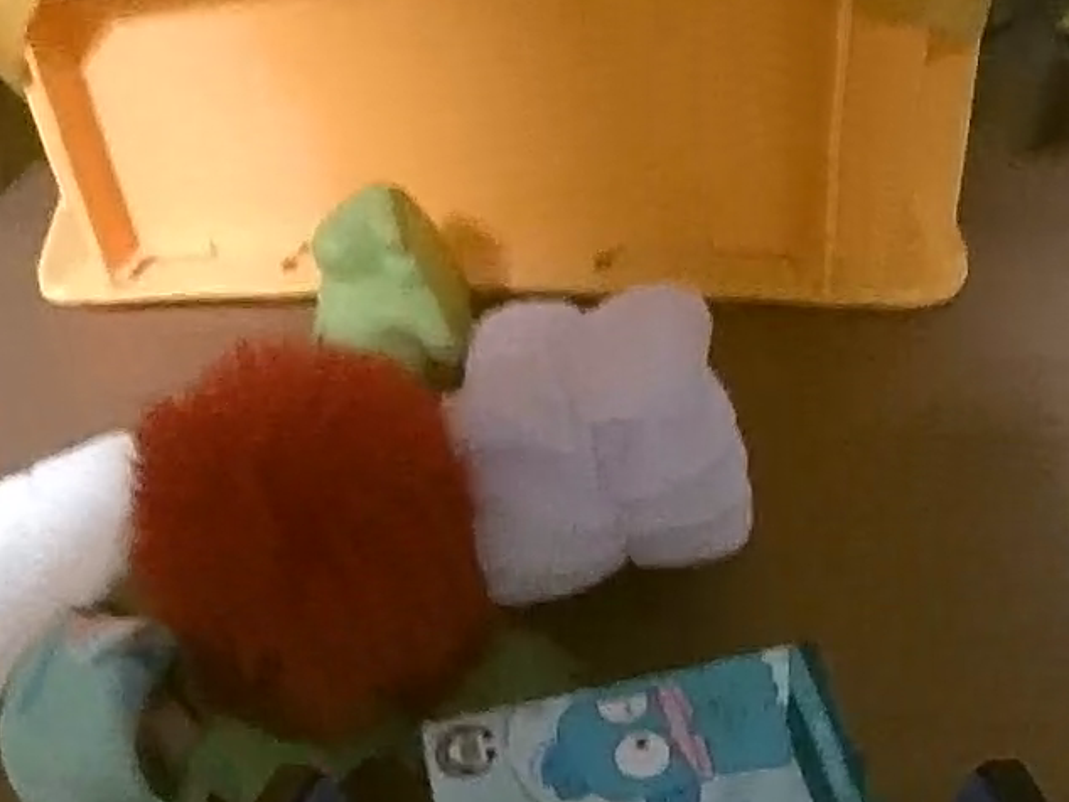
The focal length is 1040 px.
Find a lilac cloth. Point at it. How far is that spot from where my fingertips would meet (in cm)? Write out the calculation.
Where the fingertips would meet: pixel (656, 783), depth ≈ 12.9 cm
Lilac cloth: pixel (607, 460), depth ≈ 18.5 cm
Ahead = object depth − fingertip depth = 18.5 − 12.9 = 5.6 cm
Right of the fingertips ≈ -0.8 cm
Down from the fingertips ≈ -4.3 cm
Distance = √(ahead² + right² + down²) = √(5.6² + (-0.8)² + (-4.3)²) = 7.1 cm
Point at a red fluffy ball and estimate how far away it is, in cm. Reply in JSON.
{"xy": [304, 536], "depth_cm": 16.7}
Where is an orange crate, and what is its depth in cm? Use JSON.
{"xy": [498, 48], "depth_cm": 23.8}
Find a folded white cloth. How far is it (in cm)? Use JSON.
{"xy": [26, 561], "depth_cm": 22.7}
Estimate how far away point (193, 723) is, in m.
0.163
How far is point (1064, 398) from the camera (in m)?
0.261
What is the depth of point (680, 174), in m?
0.264
